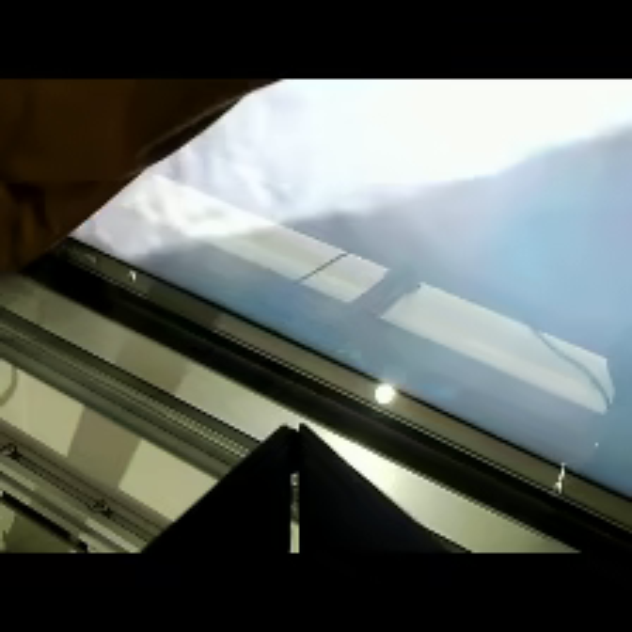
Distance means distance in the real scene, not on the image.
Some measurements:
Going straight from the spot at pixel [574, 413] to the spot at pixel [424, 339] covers 0.066 meters.
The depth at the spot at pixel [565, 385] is 0.259 meters.
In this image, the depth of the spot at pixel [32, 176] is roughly 0.312 meters.
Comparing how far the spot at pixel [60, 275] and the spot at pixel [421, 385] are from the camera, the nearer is the spot at pixel [421, 385].
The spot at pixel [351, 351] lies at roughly 0.296 meters from the camera.
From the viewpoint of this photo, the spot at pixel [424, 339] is 0.278 meters away.
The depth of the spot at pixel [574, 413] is 0.263 meters.
